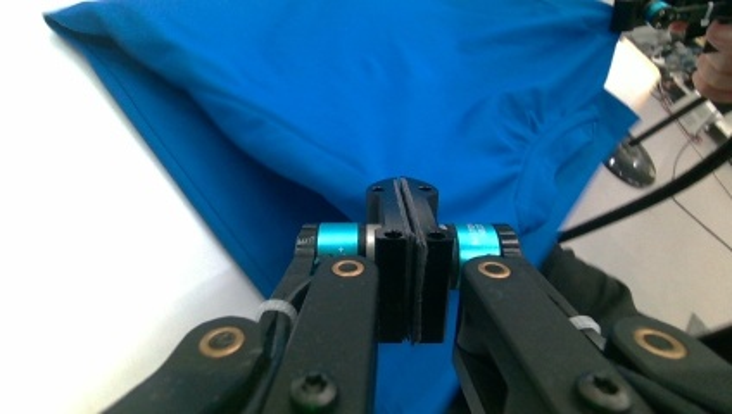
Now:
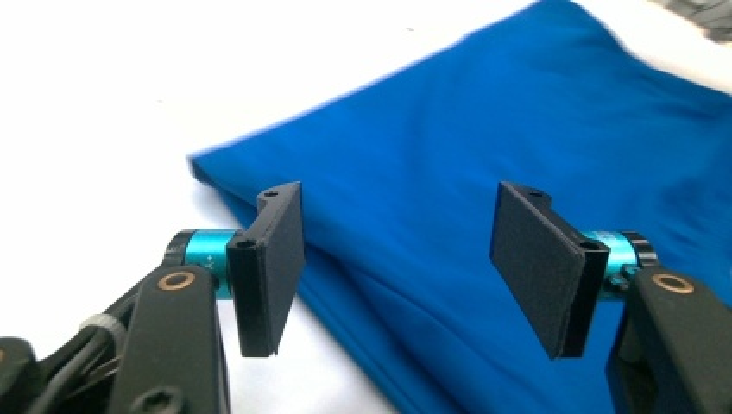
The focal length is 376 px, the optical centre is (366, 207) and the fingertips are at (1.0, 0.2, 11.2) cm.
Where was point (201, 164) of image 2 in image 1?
[64, 23]
